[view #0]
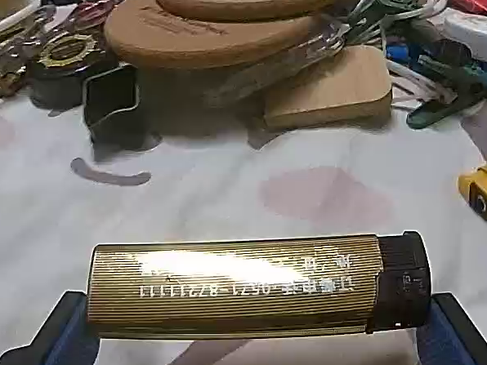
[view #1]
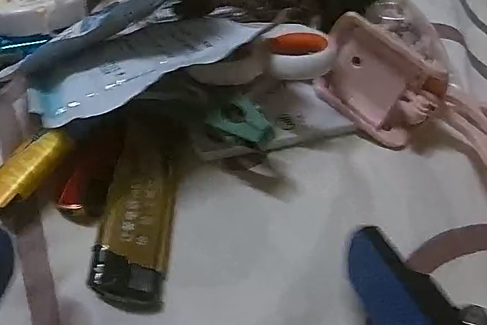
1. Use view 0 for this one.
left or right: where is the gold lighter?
right
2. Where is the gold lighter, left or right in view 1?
left
